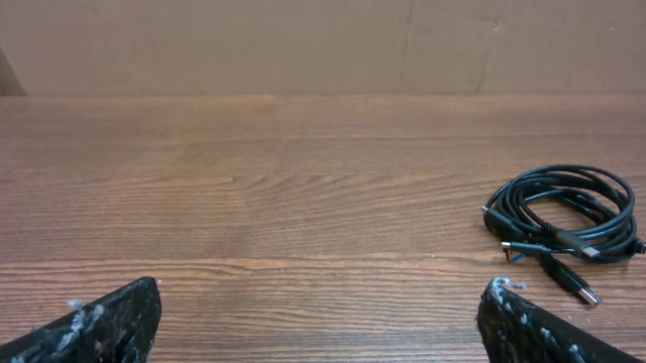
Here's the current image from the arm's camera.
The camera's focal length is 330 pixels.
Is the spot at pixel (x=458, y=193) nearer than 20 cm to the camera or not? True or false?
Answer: false
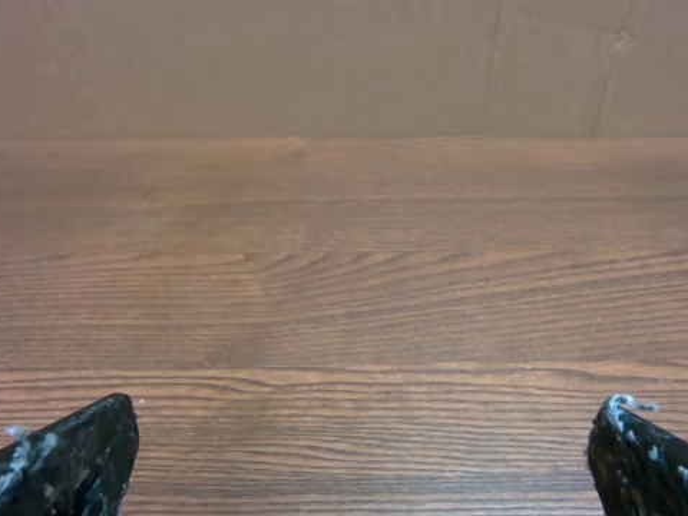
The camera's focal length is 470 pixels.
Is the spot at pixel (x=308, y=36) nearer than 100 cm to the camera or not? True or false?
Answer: true
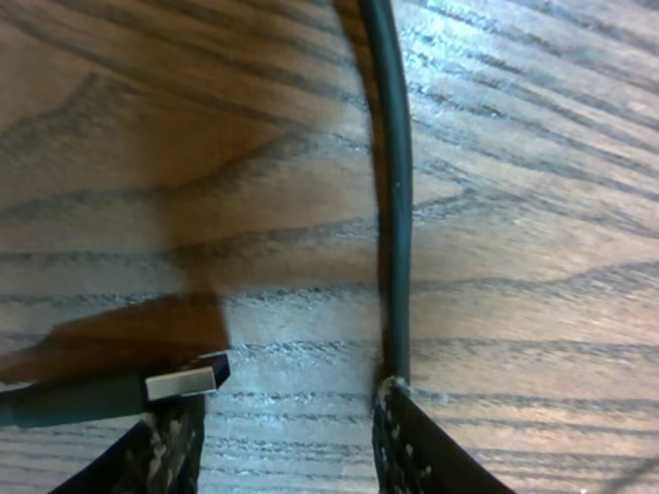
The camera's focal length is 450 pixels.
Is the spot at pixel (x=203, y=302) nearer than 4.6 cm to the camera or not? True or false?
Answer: false
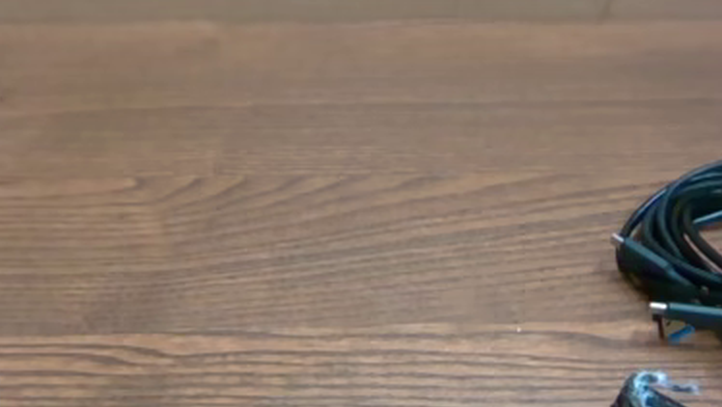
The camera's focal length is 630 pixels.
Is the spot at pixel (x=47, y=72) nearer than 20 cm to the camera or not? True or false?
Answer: false
